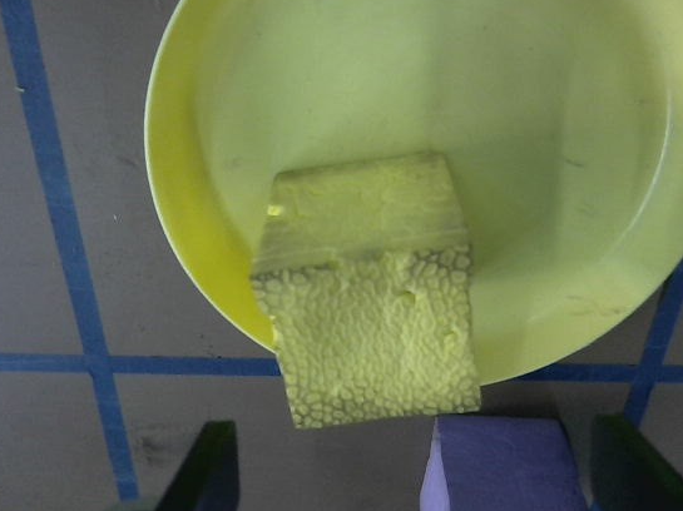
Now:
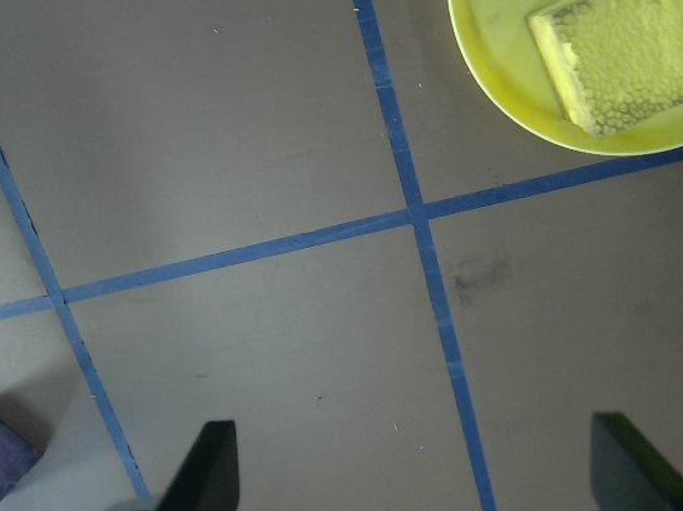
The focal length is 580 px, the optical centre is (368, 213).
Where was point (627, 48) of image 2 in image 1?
[355, 338]
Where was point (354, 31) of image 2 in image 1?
[15, 120]
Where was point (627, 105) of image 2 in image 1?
[342, 401]
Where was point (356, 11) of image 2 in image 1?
[20, 93]
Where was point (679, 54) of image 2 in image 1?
[425, 362]
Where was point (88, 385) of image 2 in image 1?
out of view
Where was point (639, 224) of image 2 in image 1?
[379, 429]
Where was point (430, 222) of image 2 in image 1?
[115, 376]
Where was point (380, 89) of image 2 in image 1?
[53, 207]
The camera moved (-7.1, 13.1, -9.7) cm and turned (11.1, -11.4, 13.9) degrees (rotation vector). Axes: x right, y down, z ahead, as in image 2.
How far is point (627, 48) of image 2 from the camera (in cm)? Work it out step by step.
In image 1: (355, 338)
Lens distortion: small
Corrected for the turn = (355, 338) rotated by (-11.1, 11.4, -13.9) degrees = (521, 450)
Shift in y = 450 - 48 = 402 px
Pixels from centre = 450 - 213 = 237 px
Depth = (focal length · move down - pixels from centre · move ahead) / shift = (580 · 13.1 - 237 · (-9.7)) / 402 = (7598 - (-2298.9)) / 402 = 9896.9 / 402 = 24.6 cm
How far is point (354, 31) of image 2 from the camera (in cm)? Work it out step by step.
In image 1: (15, 120)
Lens distortion: small
Corrected for the turn = (15, 120) rotated by (-11.1, 11.4, -13.9) degrees = (159, 302)
Shift in y = 302 - 31 = 271 px
Pixels from centre = 302 - 213 = 89 px
Depth = (focal length · move down - pixels from centre · move ahead) / shift = (580 · 13.1 - 89 · (-9.7)) / 271 = (7598 - (-863.3)) / 271 = 8461.3 / 271 = 31.2 cm
